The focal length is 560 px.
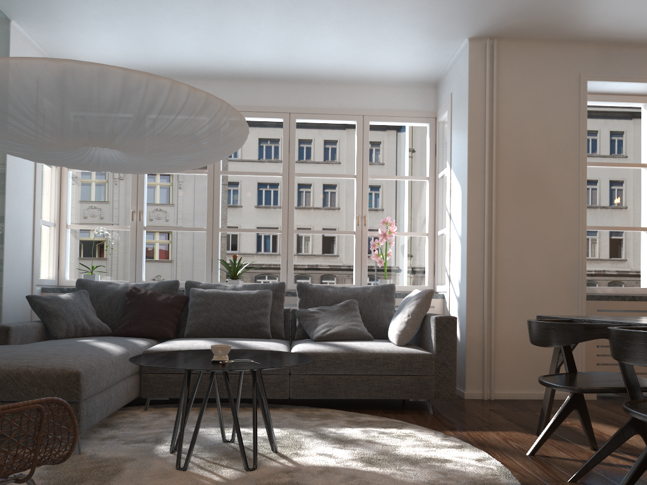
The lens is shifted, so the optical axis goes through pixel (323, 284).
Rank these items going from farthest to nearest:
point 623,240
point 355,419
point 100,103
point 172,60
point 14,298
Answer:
point 623,240 > point 172,60 > point 14,298 > point 355,419 > point 100,103

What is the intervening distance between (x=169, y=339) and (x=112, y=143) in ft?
6.46

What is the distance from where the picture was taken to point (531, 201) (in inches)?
171

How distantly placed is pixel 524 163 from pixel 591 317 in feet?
6.18

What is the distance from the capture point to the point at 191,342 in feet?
12.6

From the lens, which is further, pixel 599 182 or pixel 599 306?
pixel 599 182

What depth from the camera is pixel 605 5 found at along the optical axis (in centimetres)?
382

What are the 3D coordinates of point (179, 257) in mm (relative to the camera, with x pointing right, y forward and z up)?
(-15562, 60492, 2942)

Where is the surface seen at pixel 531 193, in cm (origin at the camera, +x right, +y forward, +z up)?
(162, 434, 71)

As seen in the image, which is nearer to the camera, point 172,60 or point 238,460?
point 238,460

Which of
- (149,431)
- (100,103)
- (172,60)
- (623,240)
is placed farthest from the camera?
(623,240)

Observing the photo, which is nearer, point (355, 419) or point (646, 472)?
point (646, 472)

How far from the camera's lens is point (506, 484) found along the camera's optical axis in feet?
7.48

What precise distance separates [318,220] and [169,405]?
56.3 m

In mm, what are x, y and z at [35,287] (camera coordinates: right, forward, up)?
(-2372, 4596, -26)

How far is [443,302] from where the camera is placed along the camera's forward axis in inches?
194

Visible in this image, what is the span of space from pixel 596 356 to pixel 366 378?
195cm

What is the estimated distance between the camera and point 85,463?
97.4 inches

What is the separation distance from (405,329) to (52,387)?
7.38ft

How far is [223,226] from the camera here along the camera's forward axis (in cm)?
6010

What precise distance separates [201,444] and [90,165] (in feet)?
5.21

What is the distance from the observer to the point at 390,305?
4562mm

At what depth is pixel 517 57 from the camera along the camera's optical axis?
4.36m
